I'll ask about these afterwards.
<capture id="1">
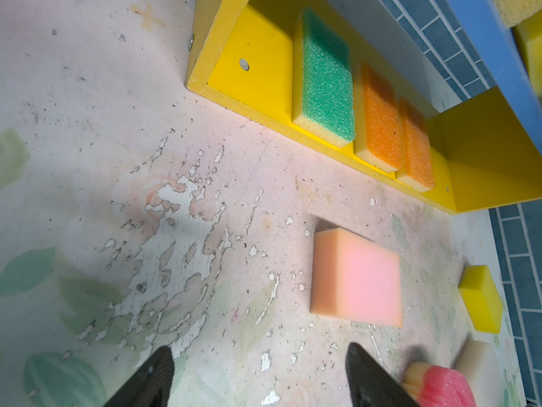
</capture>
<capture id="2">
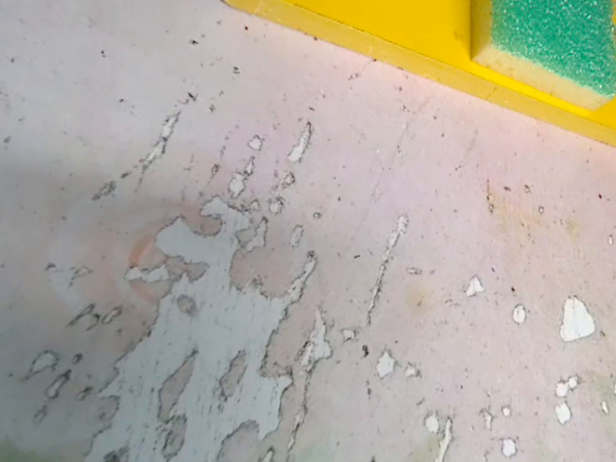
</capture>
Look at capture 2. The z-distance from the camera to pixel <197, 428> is 0.193 metres.
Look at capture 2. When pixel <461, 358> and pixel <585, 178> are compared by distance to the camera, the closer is pixel <461, 358>.
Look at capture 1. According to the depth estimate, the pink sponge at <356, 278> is 0.208 metres from the camera.
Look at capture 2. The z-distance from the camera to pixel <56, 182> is 0.198 metres.
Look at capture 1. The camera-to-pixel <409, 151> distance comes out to 0.322 metres.
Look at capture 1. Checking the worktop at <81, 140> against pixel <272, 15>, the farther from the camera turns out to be pixel <272, 15>.
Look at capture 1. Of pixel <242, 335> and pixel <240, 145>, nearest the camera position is pixel <242, 335>.
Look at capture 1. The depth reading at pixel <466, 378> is 0.312 metres.
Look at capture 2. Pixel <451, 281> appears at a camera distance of 0.235 metres.
